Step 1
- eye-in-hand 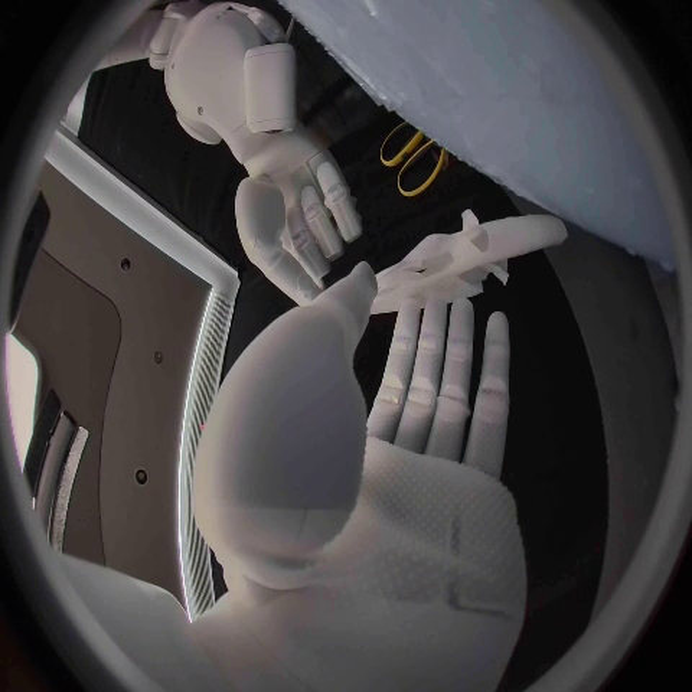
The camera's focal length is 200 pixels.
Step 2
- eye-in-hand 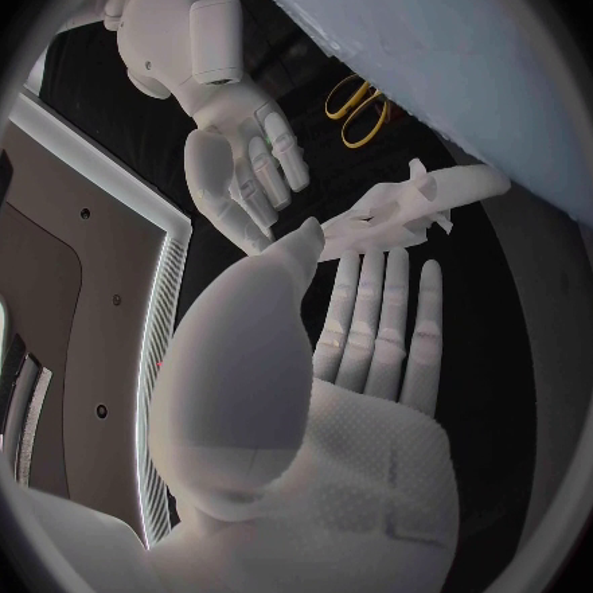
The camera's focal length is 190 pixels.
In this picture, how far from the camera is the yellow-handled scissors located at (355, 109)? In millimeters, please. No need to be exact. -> ~205 millimetres
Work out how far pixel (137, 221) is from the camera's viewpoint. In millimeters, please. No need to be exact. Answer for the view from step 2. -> ~949 millimetres
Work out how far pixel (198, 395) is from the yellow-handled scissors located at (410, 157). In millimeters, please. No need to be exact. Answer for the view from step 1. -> ~1380 millimetres
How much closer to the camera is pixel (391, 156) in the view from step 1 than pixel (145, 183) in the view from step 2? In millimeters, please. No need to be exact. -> 756 millimetres
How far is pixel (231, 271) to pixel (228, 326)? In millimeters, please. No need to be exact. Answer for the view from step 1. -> ~348 millimetres
